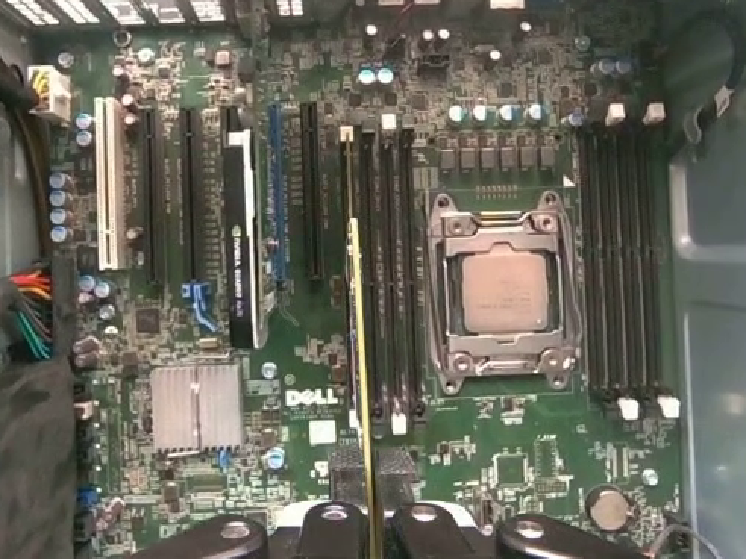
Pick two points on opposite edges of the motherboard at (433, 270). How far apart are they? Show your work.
Physical size ~ 30.4 cm
Opposite edges: (78, 289), (667, 258)
Size in the image = sqrt((667 - 78)**2 + (289 - 258)**2) = 590 px
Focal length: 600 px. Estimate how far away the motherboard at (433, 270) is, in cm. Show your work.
Distance from the camera = focal length * physical size / size in the image = 600 * 30.4 / 590 = 30.9 cm
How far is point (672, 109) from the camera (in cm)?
30.9
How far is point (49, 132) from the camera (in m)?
0.307
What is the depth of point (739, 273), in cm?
26.6
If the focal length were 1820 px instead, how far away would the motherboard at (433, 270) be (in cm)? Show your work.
Distance from the camera = focal length * physical size / size in the image = 1820 * 30.4 / 590 = 93.8 cm
